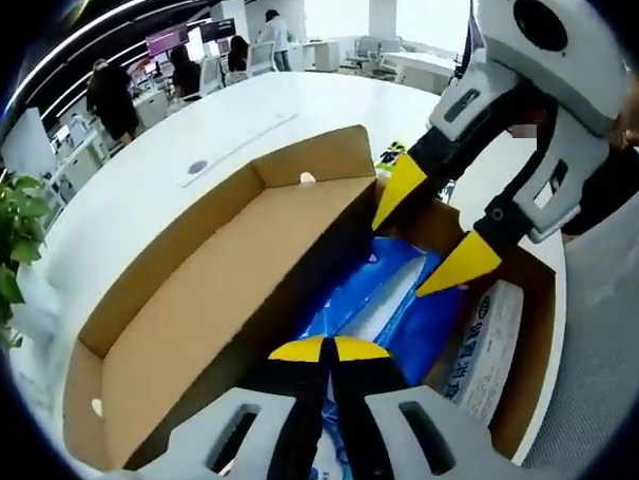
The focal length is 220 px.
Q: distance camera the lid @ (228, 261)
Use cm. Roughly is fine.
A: 15 centimeters.
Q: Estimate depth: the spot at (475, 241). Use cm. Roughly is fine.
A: 8 centimeters.
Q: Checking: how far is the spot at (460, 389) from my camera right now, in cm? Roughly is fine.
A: 9 centimeters.
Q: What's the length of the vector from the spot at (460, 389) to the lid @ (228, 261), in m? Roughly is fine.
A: 0.17 meters.
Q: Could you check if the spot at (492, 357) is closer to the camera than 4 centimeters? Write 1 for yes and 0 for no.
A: 0
